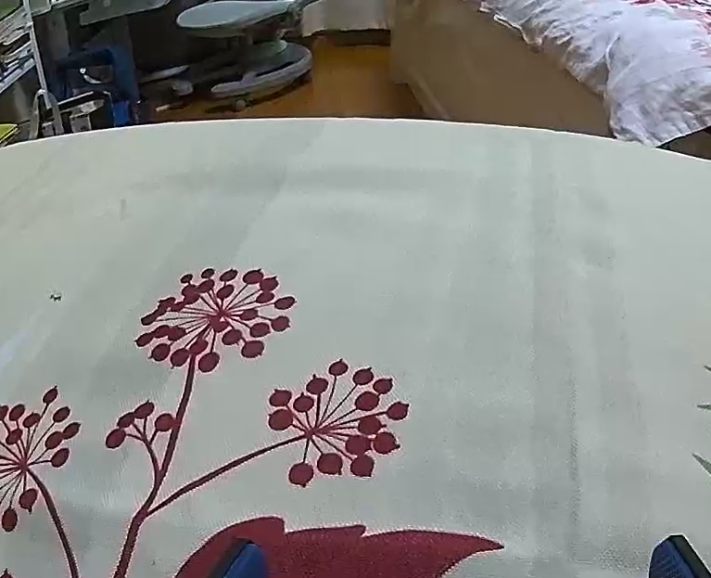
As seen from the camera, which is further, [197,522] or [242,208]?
[242,208]

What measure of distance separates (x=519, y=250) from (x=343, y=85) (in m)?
2.152

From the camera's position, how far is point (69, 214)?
0.272 m

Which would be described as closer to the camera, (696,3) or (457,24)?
(696,3)

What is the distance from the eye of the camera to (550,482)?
0.136m

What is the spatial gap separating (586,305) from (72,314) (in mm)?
193

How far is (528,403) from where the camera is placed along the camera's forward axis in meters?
0.157

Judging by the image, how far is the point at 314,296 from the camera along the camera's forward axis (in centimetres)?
20.1

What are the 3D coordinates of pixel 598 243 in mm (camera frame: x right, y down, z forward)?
(97, -21, 217)

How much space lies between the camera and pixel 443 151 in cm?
28.4

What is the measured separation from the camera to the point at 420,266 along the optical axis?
0.690 feet

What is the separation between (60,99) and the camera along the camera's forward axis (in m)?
1.598

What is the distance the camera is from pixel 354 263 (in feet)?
0.704

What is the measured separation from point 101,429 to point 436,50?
1.688 metres

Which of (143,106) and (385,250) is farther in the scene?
(143,106)

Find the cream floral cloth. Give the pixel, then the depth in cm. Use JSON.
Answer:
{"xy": [459, 280], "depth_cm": 20.3}

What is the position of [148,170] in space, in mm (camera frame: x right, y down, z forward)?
(-115, -68, 298)

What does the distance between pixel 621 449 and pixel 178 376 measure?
0.136m
